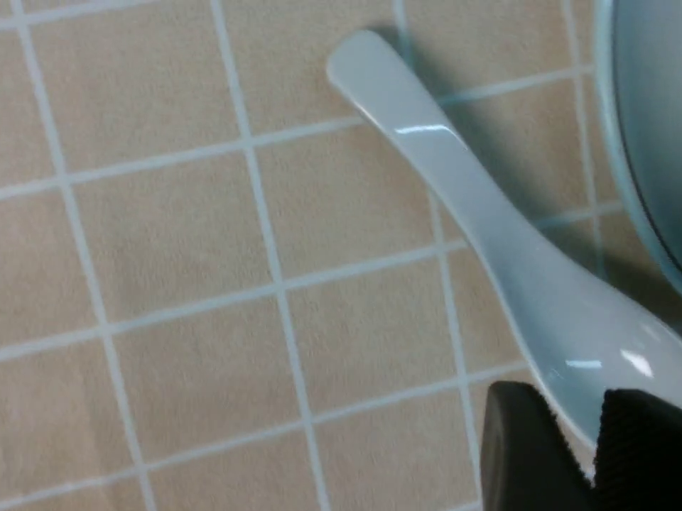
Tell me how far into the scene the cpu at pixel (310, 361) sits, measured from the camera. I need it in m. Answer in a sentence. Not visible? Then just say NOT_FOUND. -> NOT_FOUND
